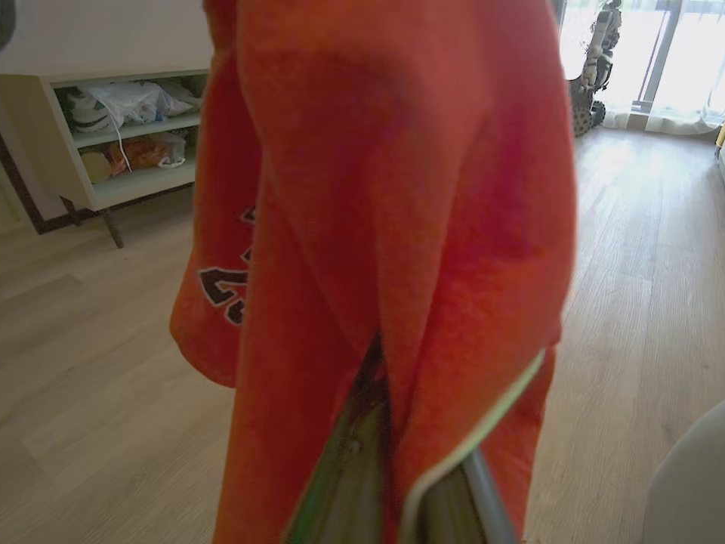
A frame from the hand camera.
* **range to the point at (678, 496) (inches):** 14.1
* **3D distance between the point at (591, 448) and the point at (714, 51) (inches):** 140.6
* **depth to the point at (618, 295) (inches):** 38.6
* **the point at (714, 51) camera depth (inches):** 99.3
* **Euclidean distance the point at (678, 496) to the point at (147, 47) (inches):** 77.4
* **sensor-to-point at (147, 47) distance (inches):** 59.1
